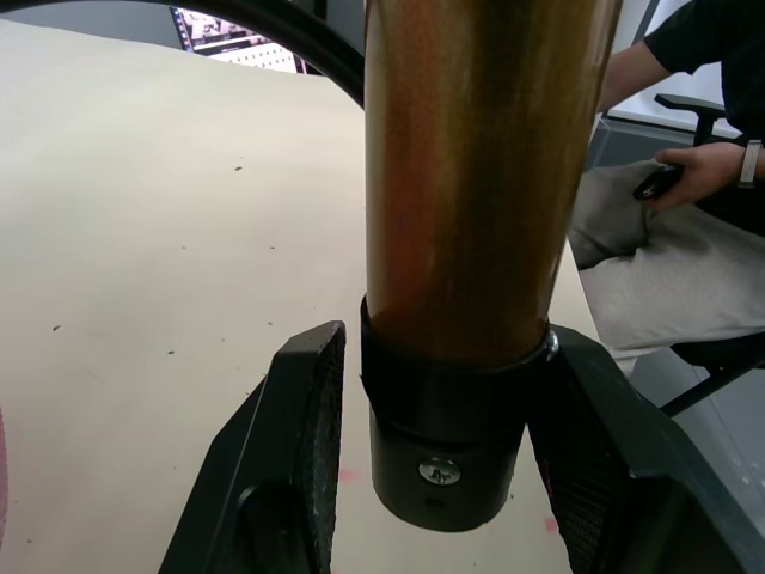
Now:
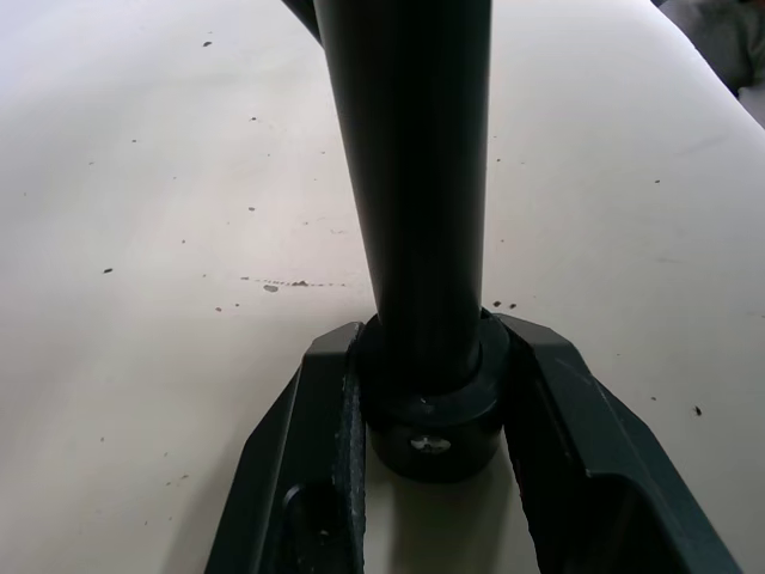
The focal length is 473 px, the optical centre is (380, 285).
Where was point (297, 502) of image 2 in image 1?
on the gripper
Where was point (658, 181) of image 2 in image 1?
hidden
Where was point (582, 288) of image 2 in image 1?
hidden
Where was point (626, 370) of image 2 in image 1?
hidden
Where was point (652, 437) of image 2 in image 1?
on the gripper
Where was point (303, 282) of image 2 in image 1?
hidden
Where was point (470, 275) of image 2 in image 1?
on the gripper
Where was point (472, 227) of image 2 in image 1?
on the gripper
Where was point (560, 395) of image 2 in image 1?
on the gripper
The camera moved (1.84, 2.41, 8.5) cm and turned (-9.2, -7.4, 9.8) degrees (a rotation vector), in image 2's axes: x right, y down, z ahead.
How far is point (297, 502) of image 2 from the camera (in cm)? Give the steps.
Same point in image 1: it moves with the camera, so can't triangulate
Depth by eye ≈ 5.9 cm
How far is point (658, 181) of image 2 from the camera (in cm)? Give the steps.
Same point in image 1: hidden, so can't triangulate
Depth by eye ≈ 15.5 cm
